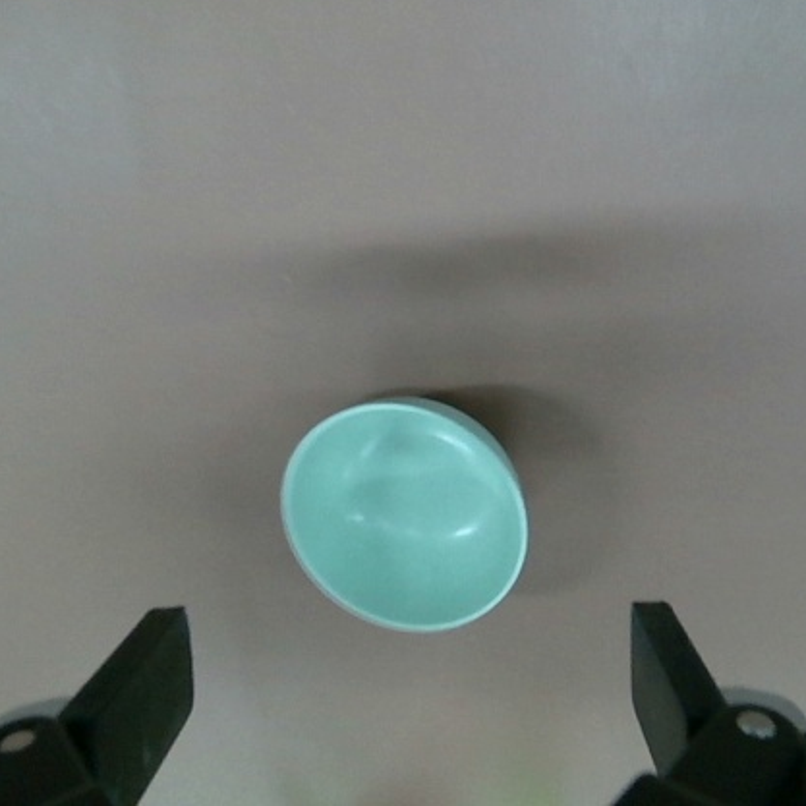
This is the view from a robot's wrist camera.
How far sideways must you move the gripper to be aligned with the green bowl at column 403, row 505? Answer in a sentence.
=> It comes to 2.1 cm to the left.
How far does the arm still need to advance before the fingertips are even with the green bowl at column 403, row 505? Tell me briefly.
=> Around 27.2 cm to go.
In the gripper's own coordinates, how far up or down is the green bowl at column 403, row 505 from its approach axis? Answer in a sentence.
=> The gripper should go 6.7 cm down.
